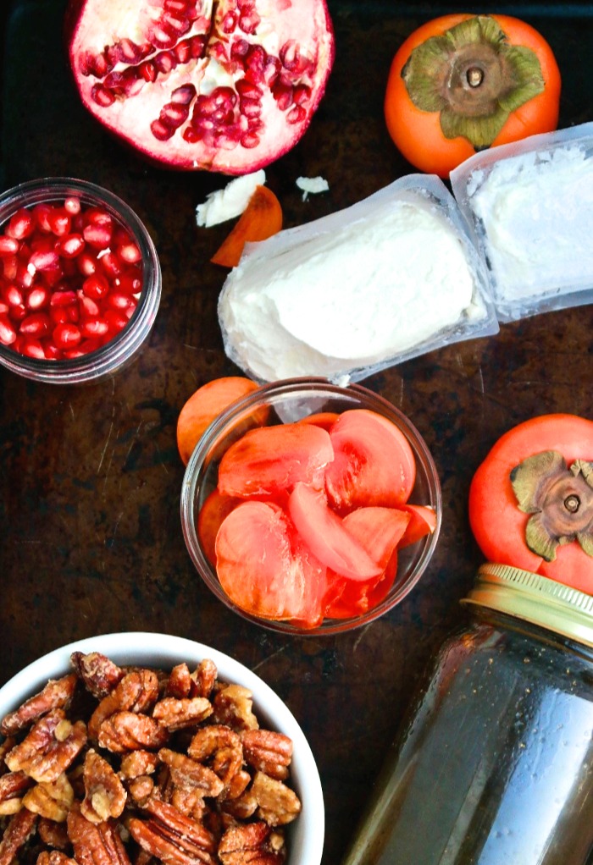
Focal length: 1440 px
Q: how far is it the clear glass bowl of persimmon slices seen at x=311, y=505 to the bowl rim seen at x=252, y=402
Give it in cm.
A: 6.3 cm
Q: Work out how far the candied pecan seen at x=48, y=747 is from the camera's viewpoint. Give it in cm.
A: 53.0 cm
Q: What's the range from the camera to the bowl rim seen at x=252, y=402, in cm?
A: 60.2 cm
Q: how far away is the small glass bowl seen at x=287, y=411 from the camera in this shot
Give it in cm.
A: 60.8 cm
Q: What distance is the clear glass bowl of persimmon slices seen at x=311, y=505 from the camera at, in cm?
A: 56.0 cm
